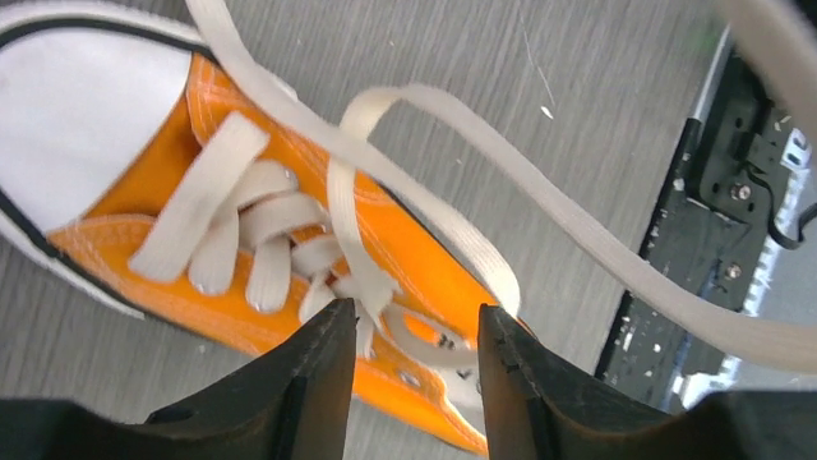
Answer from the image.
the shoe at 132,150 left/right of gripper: Left.
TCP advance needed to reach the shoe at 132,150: 3.2 cm.
